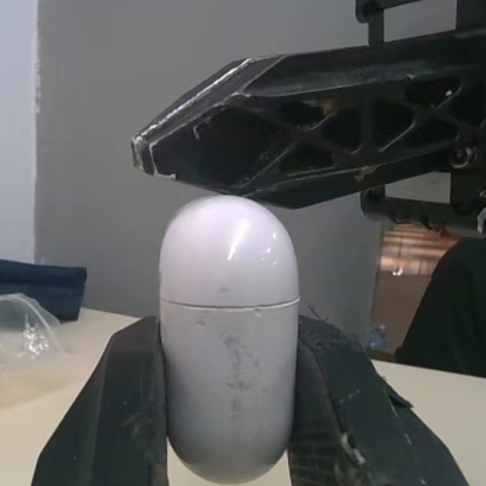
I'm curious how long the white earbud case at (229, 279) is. around 0.042 m
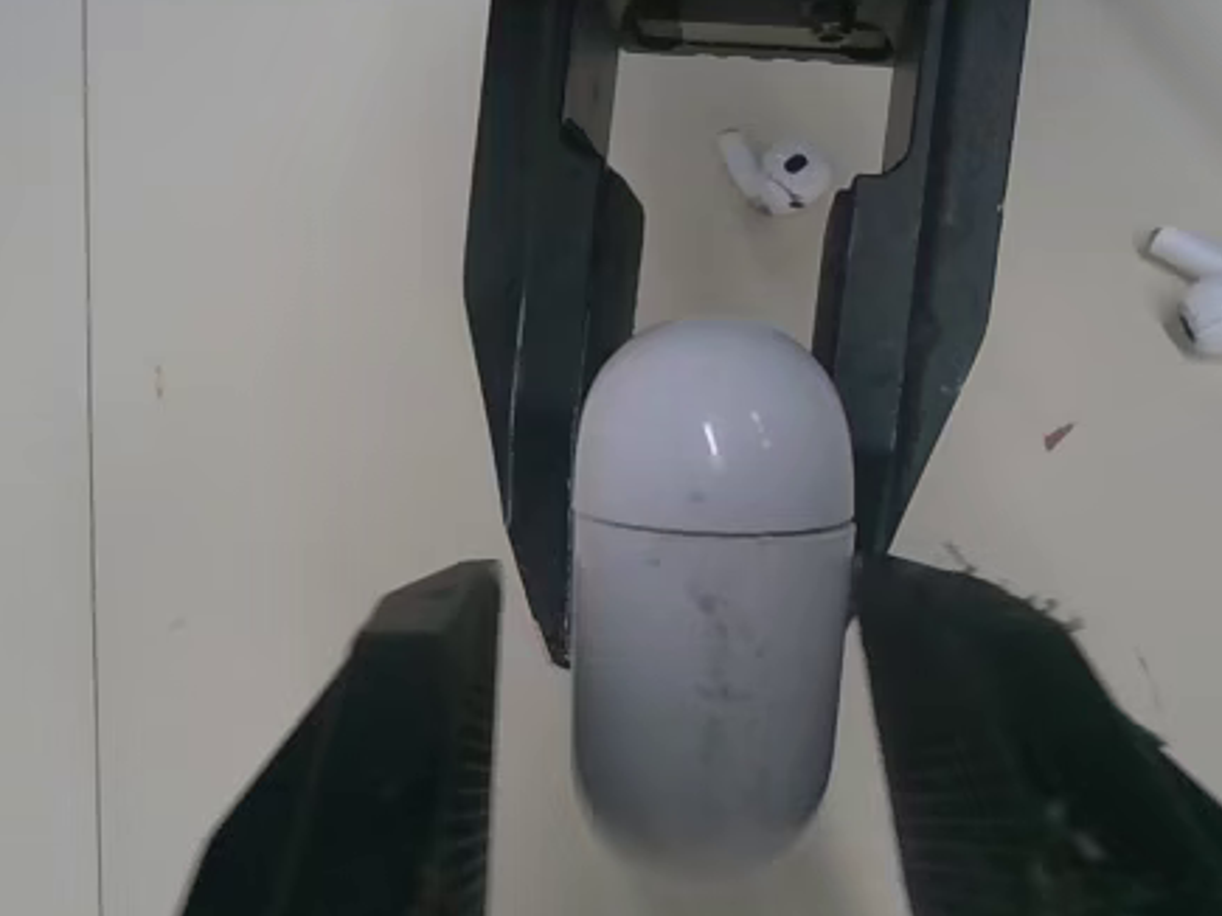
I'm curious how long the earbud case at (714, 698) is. around 0.044 m
